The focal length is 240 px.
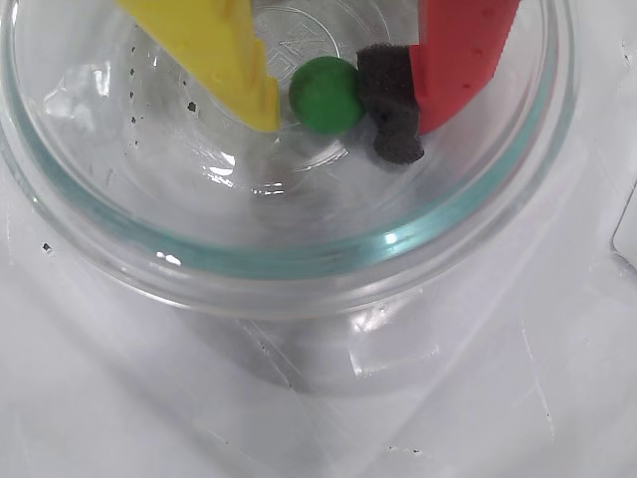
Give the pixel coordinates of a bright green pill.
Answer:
[325, 92]

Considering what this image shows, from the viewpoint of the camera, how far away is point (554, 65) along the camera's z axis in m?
0.110

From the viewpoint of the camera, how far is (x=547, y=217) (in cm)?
10.7

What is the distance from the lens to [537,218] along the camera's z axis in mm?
108
